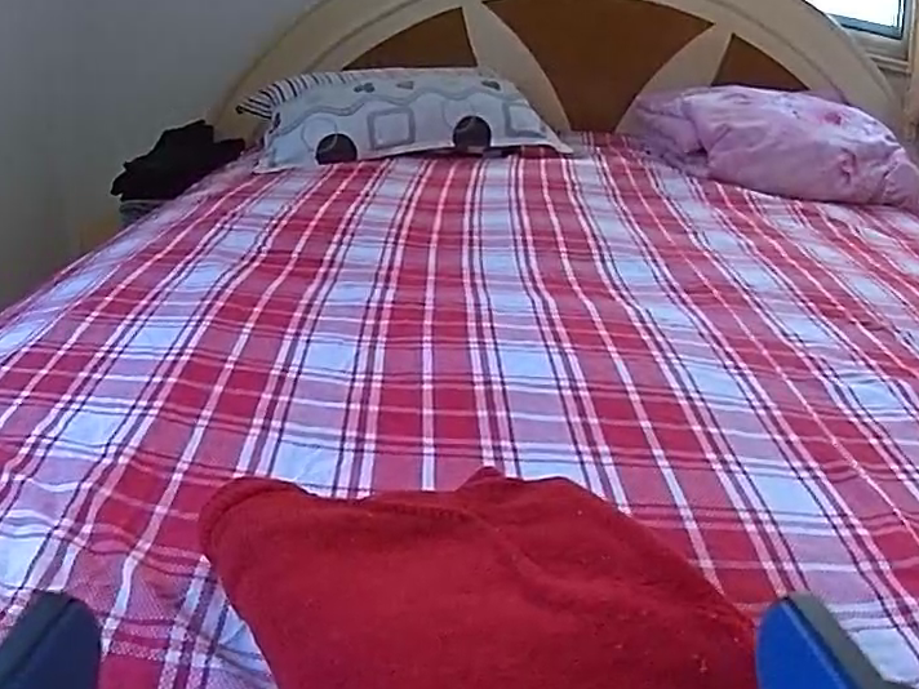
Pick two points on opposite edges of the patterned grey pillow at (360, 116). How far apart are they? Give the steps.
Actual size ≈ 53.8 cm
Edges: (268, 122), (532, 107)
Size in the image = √((532 - 268)² + (122 - 107)²) = 264 px
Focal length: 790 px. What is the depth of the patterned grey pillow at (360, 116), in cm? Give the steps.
Depth = focal length × actual size / size in the image = 790 × 53.8 / 264 = 161.0 cm
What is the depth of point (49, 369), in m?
0.636
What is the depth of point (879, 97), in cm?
173.3
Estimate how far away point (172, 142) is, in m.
1.906
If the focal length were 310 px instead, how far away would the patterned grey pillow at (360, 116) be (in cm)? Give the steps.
Depth = focal length × actual size / size in the image = 310 × 53.8 / 264 = 63.2 cm
